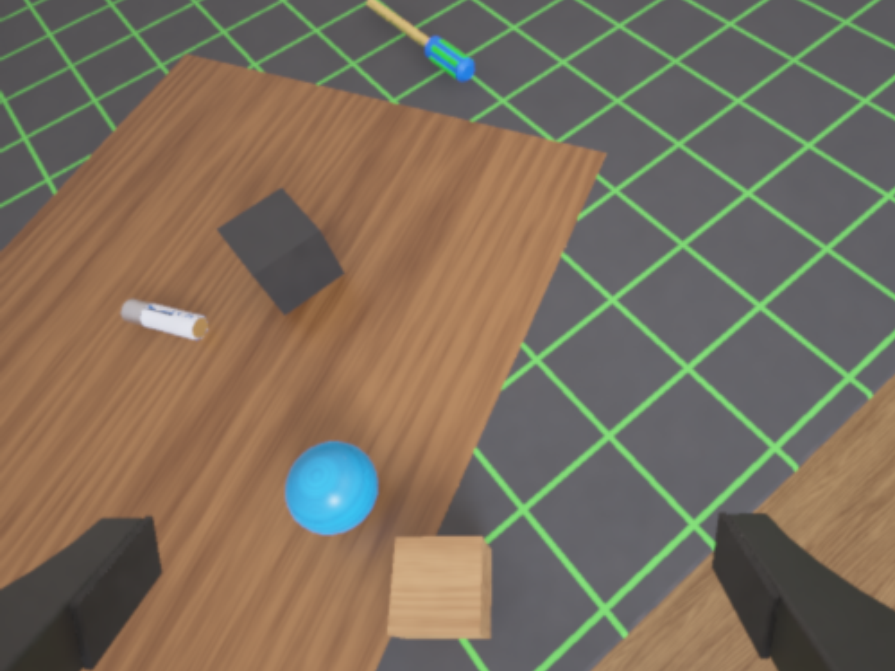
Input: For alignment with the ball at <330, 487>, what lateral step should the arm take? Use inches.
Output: 2.4 in left to line up with the ball at <330, 487>.
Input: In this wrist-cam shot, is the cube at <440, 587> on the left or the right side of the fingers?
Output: The cube at <440, 587>? left.
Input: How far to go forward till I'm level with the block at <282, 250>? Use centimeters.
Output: Roughly 25.5 cm ahead of the tips.
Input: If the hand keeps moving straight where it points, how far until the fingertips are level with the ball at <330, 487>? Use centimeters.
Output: The ball at <330, 487> is 15.9 cm ahead.
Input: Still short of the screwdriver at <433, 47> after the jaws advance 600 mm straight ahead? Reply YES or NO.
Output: NO.
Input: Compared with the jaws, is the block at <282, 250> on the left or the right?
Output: The answer is left.
